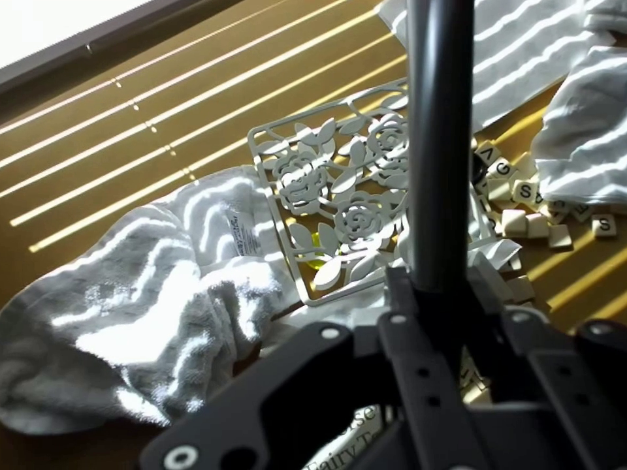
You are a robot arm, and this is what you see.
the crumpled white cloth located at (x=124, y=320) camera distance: 13 inches
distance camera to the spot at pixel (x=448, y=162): 5 inches
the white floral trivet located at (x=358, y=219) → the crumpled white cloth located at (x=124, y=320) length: 7 inches
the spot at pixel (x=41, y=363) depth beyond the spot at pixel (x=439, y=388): 10 inches
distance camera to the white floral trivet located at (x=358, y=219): 15 inches
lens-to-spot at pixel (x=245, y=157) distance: 17 inches
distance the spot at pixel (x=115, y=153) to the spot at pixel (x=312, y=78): 7 inches
